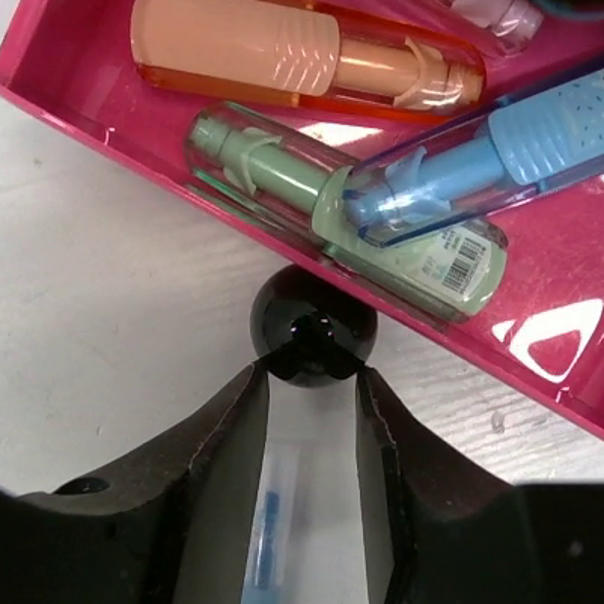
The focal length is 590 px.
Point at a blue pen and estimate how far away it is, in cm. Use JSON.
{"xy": [562, 131], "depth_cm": 13.0}
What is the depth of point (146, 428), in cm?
16.8
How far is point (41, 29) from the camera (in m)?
0.12
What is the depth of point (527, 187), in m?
0.14
